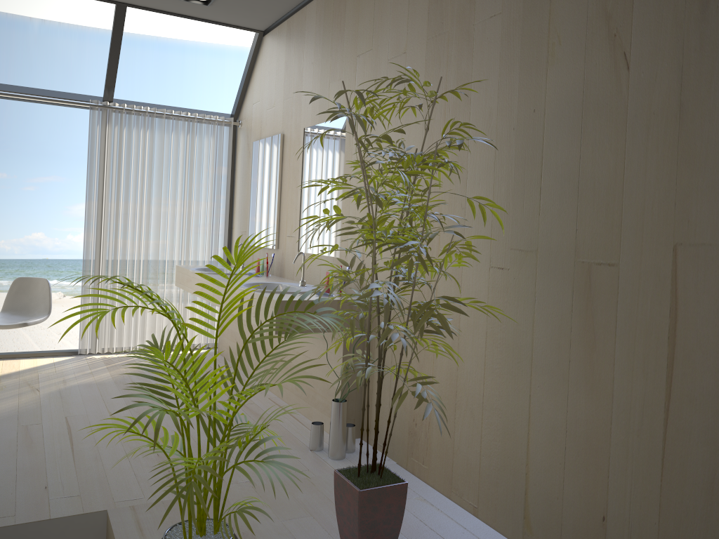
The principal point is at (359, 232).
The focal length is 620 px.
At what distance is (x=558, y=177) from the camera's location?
2245 millimetres

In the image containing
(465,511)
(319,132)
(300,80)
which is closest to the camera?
(465,511)

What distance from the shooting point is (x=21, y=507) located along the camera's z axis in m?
2.45

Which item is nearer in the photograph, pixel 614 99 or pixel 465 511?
pixel 614 99

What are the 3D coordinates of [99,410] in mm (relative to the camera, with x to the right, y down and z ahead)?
(-1560, 1068, 3728)

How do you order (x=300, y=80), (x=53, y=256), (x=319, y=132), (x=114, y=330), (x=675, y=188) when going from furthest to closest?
(x=53, y=256) → (x=114, y=330) → (x=300, y=80) → (x=319, y=132) → (x=675, y=188)

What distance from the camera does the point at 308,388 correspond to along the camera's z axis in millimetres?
3766

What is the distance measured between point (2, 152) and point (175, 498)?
47.3 ft

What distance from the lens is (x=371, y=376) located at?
337 centimetres

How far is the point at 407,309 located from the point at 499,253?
1.58 ft

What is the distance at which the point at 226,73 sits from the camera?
50.3ft

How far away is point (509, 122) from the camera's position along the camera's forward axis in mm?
2487

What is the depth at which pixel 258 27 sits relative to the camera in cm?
505

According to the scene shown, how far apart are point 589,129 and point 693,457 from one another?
1.07 m

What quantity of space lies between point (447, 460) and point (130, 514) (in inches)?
52.3

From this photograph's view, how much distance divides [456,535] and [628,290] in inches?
46.4

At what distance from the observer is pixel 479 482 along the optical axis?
256 cm

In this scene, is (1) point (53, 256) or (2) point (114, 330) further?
(1) point (53, 256)

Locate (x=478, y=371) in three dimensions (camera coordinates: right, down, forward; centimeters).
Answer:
(50, 58, 259)

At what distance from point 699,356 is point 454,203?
1.25 meters

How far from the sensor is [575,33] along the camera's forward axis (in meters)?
2.20

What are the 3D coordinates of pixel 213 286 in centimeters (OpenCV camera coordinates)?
(-100, 37, 425)

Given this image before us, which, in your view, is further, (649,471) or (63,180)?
(63,180)
